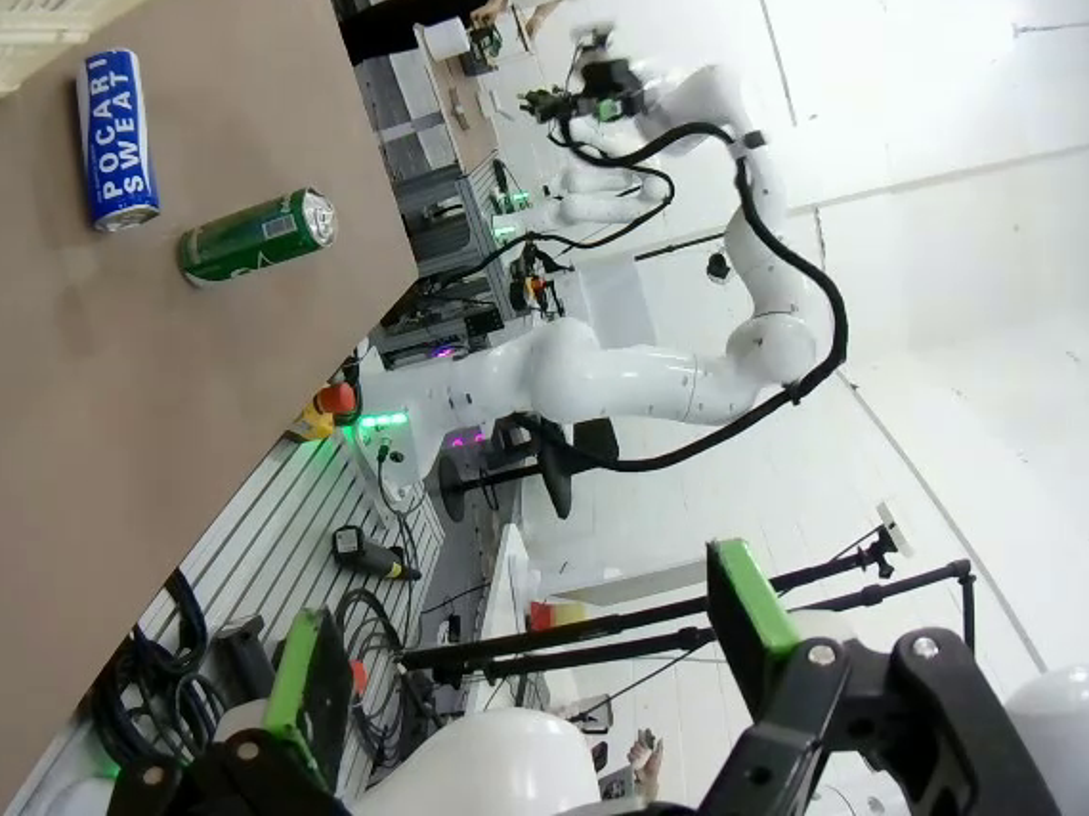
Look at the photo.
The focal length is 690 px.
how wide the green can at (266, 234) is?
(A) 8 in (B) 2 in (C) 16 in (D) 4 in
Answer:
B
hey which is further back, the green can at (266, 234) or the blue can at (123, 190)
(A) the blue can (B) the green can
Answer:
B
